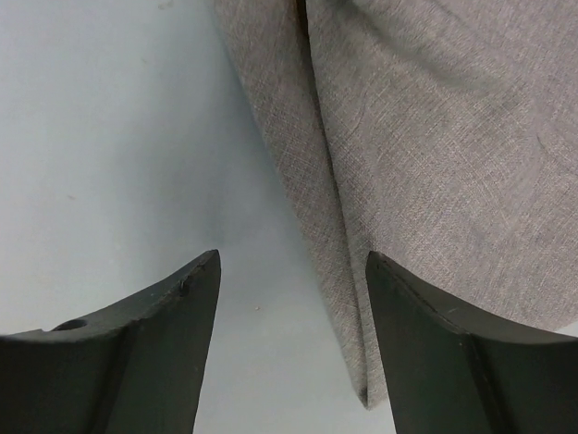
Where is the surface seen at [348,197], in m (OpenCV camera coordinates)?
(0.027, -0.009, 0.168)

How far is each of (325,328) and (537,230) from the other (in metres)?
0.130

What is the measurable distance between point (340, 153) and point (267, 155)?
0.033m

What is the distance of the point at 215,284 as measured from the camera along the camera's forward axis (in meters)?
0.143

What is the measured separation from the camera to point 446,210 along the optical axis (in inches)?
7.17

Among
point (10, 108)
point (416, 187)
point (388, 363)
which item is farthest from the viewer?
point (416, 187)

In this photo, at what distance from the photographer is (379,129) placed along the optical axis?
0.166m

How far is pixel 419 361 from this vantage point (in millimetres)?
87

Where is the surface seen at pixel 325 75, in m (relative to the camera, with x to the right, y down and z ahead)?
(0.015, -0.059, 0.150)

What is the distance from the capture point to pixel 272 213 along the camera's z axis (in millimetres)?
167

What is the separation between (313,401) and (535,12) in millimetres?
226

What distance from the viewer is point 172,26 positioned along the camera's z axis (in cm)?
14.4

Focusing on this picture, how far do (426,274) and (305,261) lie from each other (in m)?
0.066

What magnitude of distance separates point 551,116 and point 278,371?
0.638 feet

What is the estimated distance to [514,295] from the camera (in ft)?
0.673

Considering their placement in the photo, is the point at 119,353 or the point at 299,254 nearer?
the point at 119,353

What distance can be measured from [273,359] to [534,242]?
0.157 m

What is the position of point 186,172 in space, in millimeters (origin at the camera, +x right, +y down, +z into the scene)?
(-44, -19, 156)

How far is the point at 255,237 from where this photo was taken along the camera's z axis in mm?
168

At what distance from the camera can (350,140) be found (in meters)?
0.163

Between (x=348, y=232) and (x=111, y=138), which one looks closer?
(x=111, y=138)

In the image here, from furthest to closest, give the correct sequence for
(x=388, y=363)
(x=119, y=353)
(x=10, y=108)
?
(x=10, y=108)
(x=388, y=363)
(x=119, y=353)

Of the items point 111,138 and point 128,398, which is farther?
point 111,138
